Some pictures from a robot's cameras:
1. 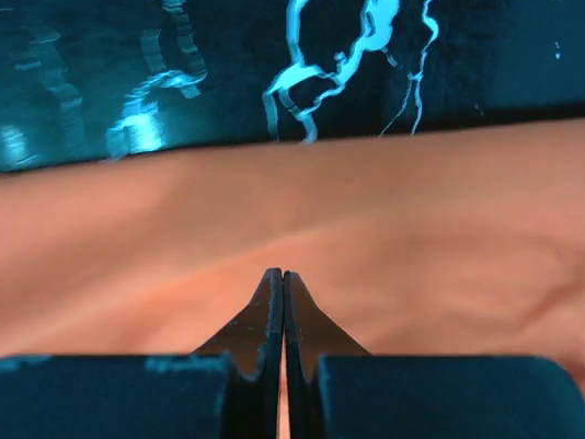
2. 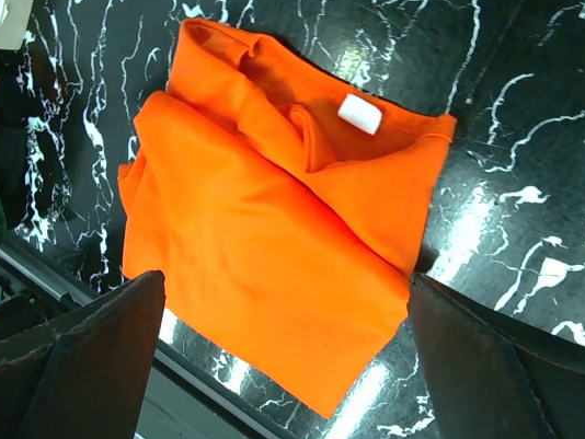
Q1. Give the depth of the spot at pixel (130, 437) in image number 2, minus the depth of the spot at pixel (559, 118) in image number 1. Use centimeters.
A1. -4.3

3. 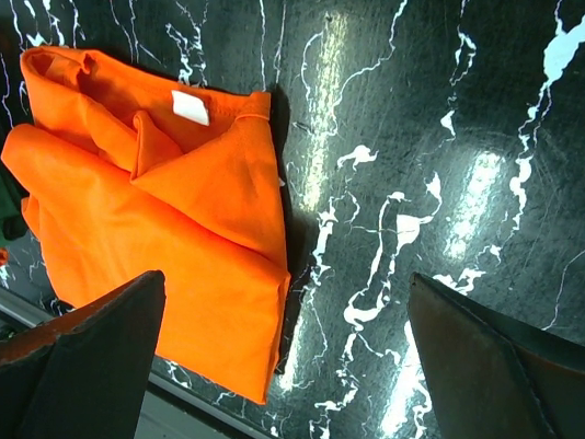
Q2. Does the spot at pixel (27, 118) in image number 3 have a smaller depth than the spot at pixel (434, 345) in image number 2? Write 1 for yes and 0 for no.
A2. 0

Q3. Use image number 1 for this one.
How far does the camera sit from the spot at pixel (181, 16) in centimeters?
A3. 14.9

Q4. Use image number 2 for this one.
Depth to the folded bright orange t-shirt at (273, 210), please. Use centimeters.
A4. 27.1

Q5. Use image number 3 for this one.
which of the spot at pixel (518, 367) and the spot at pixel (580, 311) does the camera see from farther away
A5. spot at pixel (580, 311)

